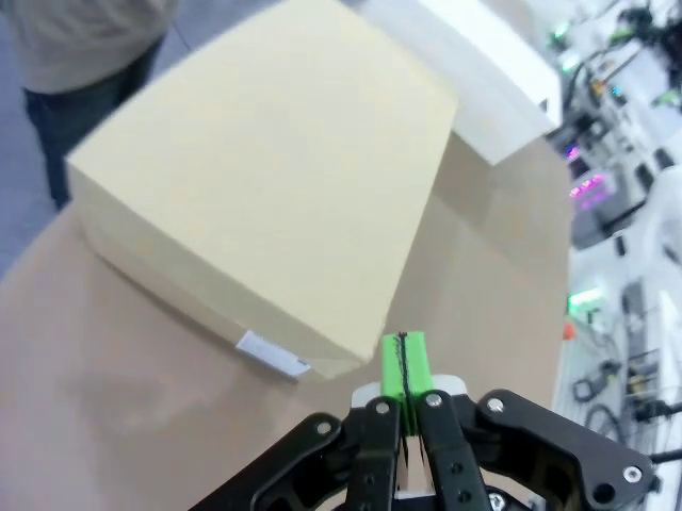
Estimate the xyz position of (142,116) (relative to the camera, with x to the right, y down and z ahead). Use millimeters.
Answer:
(-126, -91, 209)

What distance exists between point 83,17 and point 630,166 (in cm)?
306.6

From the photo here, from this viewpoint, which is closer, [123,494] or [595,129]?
[123,494]

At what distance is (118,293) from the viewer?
0.279m

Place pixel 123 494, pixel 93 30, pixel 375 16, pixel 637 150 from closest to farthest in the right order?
pixel 123 494, pixel 93 30, pixel 375 16, pixel 637 150

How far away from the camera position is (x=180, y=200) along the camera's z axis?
0.669 ft

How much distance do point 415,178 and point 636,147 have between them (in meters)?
2.831

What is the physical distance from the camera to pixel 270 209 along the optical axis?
9.10 inches

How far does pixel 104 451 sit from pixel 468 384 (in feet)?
1.209

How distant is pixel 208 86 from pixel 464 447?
0.861 ft

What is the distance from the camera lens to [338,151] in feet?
0.910

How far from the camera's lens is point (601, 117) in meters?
2.235

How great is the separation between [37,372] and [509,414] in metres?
0.313

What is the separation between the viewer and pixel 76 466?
0.695 feet

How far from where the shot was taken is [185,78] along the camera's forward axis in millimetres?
235

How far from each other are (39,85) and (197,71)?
393 mm

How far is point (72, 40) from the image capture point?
14.21 inches

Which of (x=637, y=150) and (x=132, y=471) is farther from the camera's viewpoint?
(x=637, y=150)

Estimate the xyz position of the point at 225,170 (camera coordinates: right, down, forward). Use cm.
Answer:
(-7.2, -5.6, 22.5)

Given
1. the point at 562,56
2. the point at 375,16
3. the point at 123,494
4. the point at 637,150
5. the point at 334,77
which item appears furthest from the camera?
the point at 562,56

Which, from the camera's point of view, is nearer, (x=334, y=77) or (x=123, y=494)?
(x=123, y=494)

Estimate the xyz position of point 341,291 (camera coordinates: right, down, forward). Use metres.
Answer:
(-0.001, 0.018, 0.234)

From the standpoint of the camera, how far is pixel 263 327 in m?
0.230
